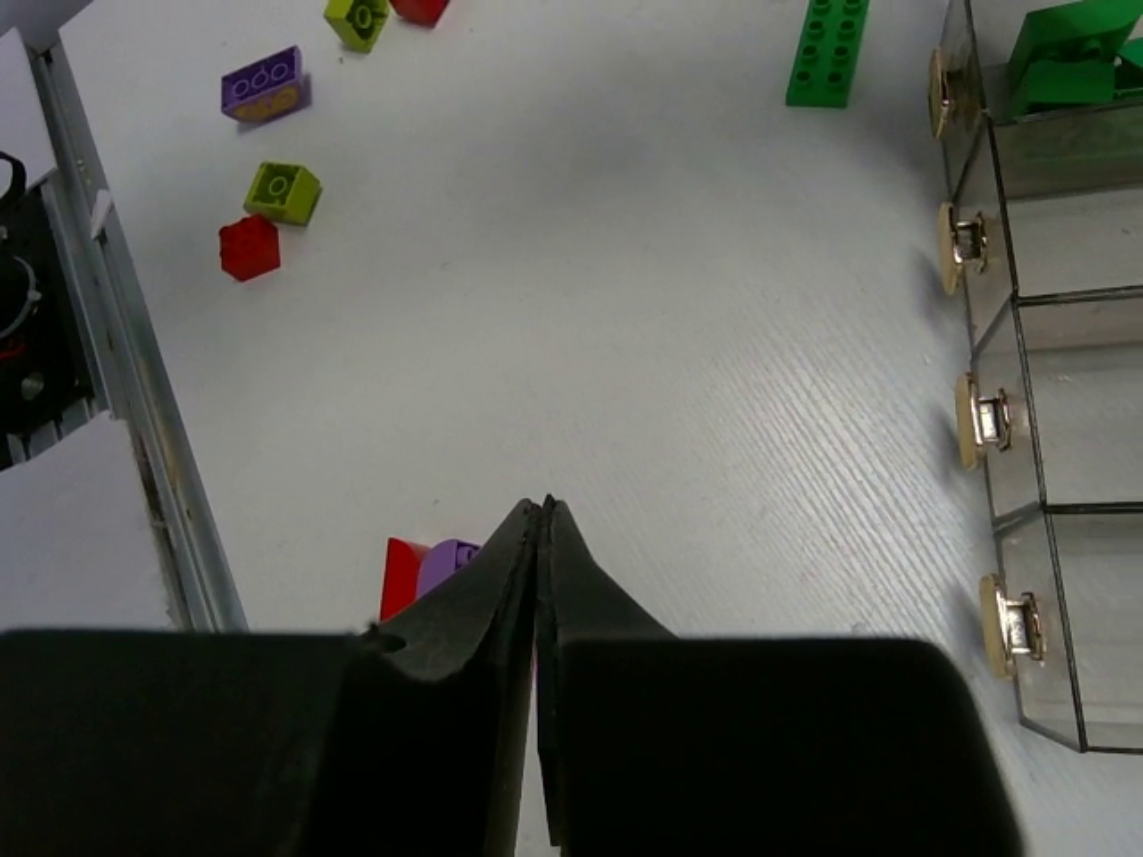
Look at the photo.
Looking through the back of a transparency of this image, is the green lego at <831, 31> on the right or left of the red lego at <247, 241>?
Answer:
left
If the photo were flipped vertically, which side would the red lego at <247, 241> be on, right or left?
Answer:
left
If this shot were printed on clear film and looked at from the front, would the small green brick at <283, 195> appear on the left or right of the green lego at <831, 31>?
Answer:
left
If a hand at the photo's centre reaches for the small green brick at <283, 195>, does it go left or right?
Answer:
left
